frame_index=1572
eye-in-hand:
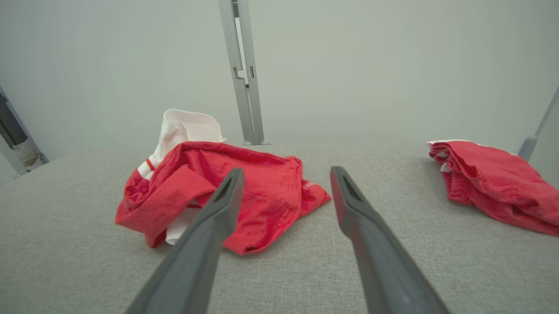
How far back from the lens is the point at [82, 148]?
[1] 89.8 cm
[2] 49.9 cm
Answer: [1]
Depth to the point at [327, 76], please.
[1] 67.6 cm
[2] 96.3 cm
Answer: [1]
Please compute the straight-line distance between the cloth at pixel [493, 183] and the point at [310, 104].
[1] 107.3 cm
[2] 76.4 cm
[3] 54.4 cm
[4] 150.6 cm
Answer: [3]
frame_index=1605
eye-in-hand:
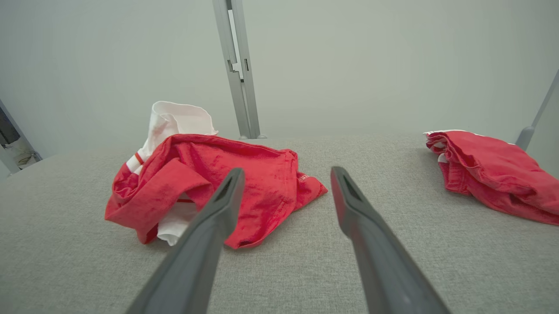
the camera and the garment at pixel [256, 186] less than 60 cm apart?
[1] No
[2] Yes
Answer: [2]
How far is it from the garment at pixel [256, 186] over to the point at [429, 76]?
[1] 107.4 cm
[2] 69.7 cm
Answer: [2]
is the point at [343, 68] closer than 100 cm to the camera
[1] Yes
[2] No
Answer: [1]
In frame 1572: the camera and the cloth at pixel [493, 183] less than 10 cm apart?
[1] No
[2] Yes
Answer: [1]
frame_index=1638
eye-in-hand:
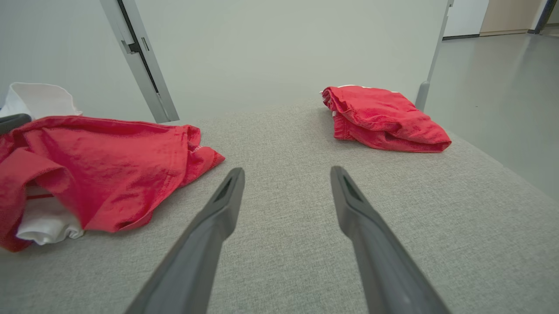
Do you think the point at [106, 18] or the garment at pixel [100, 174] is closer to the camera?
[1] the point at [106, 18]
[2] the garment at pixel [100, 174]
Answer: [2]
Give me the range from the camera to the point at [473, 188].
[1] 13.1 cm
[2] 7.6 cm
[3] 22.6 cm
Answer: [3]
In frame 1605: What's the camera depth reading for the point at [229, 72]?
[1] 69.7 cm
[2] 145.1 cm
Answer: [1]
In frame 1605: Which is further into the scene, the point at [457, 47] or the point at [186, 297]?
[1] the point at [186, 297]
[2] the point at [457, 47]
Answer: [2]
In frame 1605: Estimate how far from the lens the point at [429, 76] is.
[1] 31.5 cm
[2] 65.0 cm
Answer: [2]
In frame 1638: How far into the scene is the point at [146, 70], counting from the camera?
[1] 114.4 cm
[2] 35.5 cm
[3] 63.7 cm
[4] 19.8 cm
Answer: [3]
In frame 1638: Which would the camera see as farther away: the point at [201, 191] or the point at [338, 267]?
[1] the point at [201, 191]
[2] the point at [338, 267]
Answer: [1]
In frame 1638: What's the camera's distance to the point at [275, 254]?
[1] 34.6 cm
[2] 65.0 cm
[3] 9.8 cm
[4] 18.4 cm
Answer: [4]
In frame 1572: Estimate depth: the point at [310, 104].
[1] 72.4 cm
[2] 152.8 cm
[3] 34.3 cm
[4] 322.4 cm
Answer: [1]
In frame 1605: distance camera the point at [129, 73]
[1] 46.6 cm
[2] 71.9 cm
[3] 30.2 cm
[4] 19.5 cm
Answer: [2]
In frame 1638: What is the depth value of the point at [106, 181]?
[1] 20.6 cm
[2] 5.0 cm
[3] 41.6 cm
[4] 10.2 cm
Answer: [1]
